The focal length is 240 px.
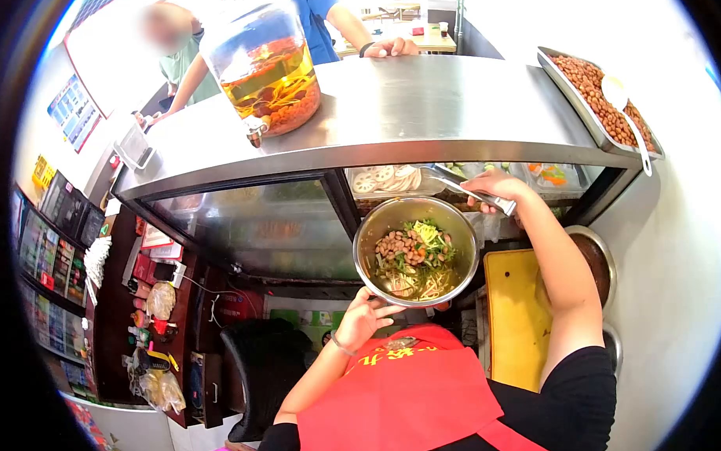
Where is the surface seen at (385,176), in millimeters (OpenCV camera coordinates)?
(60, -117, 571)

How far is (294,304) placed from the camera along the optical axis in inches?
56.64

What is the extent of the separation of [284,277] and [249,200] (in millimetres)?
649

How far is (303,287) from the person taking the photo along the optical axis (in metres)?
1.233

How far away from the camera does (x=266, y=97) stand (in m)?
0.367

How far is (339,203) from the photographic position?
46.6 centimetres

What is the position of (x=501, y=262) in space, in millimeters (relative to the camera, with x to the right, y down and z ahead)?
(424, 117, 634)

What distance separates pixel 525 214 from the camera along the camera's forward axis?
314 millimetres

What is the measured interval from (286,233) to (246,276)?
501mm

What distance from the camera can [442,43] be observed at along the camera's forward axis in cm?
140.1

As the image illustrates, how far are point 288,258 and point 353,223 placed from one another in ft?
2.081

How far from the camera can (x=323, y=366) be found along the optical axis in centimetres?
35.9

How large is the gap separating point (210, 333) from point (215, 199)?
2.057ft

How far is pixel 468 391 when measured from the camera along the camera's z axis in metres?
0.219

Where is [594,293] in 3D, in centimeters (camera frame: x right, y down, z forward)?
(34.1, 11.0, 21.6)

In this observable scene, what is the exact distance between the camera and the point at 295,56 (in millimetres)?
251

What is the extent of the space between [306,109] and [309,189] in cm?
29.9
